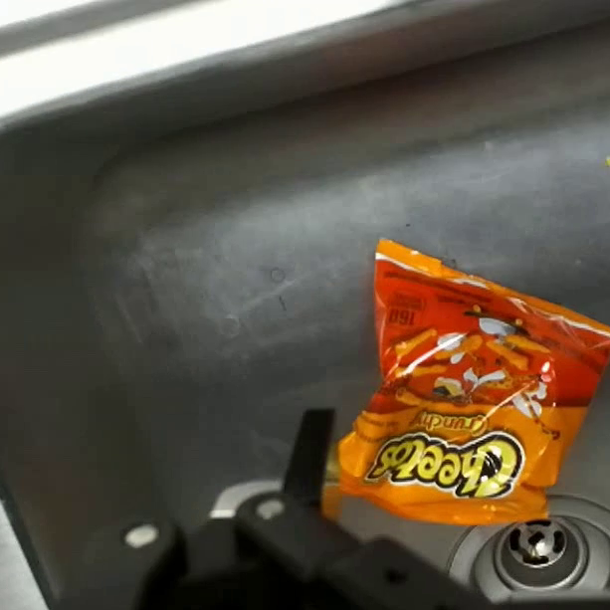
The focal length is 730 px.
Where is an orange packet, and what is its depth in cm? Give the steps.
Location: (454, 446)
Opposite edges: (412, 518), (501, 287)
Size in pixels = √((501 − 412)² + (518 − 287)²) = 248 px
Actual size ≈ 11.4 cm
Depth = focal length × actual size ÷ size in pixels = 730 × 11.4 ÷ 248 = 33.6 cm
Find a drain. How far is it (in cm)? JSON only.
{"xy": [577, 550], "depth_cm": 39.0}
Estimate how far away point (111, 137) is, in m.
0.271
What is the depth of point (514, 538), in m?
0.388
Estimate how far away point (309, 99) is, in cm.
31.8
